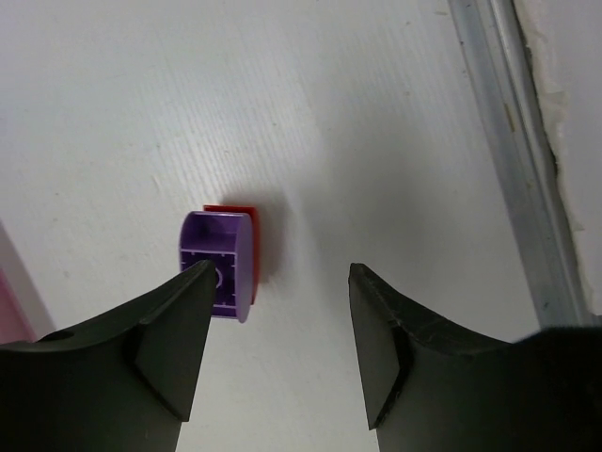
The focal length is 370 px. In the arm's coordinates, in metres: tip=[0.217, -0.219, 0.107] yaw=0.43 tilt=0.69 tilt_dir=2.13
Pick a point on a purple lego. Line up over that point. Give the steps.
Purple lego: pixel (218, 237)
Spot straight below the gripper: (303, 224)
Error right in the image: about -0.040 m
Error up in the image: about 0.002 m
Image right, in the arm's axes = (cos(yaw), sin(yaw)) = (cos(0.43), sin(0.43)) = (0.909, 0.417)
Image up, in the arm's axes = (-sin(yaw), cos(yaw)) = (-0.417, 0.909)
Move = error right * image right + error up * image up = -0.040 * (0.909, 0.417) + 0.002 * (-0.417, 0.909) = (-0.037, -0.015) m
Target = tip + move = (0.217, -0.219) + (-0.037, -0.015) = (0.180, -0.234) m
Distance to move = sqrt((-0.037)^2 + (-0.015)^2) = 0.040 m
Lined up before the move (within 0.02 m)? 0.040 >= 0.02, so no
